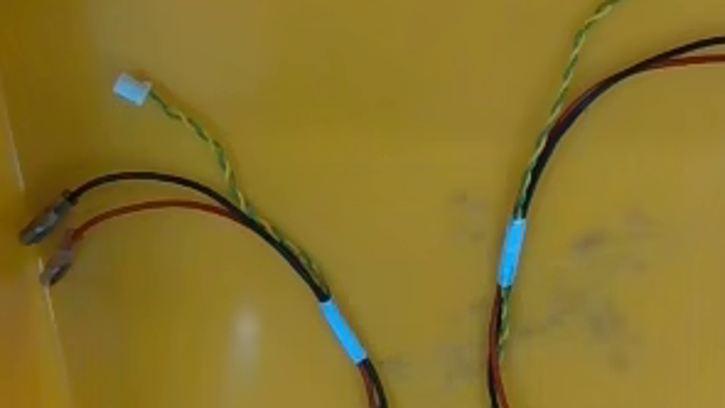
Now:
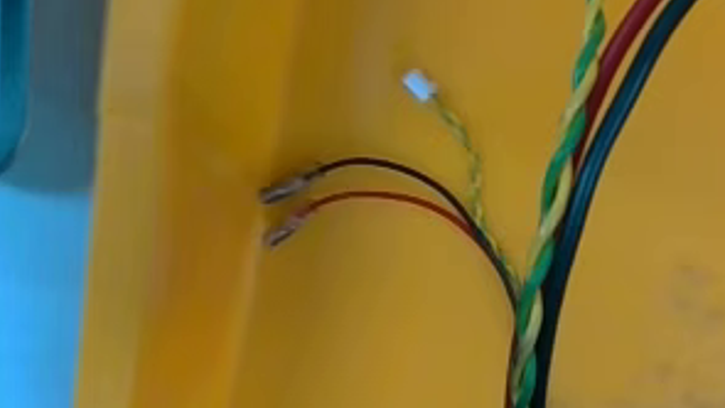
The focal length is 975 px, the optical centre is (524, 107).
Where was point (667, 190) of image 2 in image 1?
[416, 129]
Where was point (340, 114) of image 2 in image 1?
[71, 138]
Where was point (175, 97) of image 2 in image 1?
out of view
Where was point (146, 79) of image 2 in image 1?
out of view
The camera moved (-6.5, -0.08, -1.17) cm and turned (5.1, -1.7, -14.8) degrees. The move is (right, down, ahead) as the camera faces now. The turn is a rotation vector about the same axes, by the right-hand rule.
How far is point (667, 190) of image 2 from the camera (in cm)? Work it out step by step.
Match in image 1: (416, 129)
Lens distortion: small
Corrected for the turn = (416, 129) rotated by (-5.1, 1.7, 14.8) degrees = (431, 190)
Shift in x = 431 - 667 = -236 px
Pixels from centre = 431 - 524 = -93 px
Depth = (focal length * move right - pixels from centre * move ahead) / shift = (975 * (-6.5) - (-93) * (-1.17)) / (-236) = (-6337.5 - 108.81) / (-236) = -6446.31 / (-236) = 27.3 cm
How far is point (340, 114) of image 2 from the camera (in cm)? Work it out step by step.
Match in image 1: (71, 138)
Lens distortion: small
Corrected for the turn = (71, 138) rotated by (-5.1, 1.7, 14.8) degrees = (101, 111)
Shift in x = 101 - 340 = -239 px
Pixels from centre = 101 - 524 = -423 px
Depth = (focal length * move right - pixels from centre * move ahead) / shift = (975 * (-6.5) - (-423) * (-1.17)) / (-239) = (-6337.5 - 494.91) / (-239) = -6832.41 / (-239) = 28.6 cm
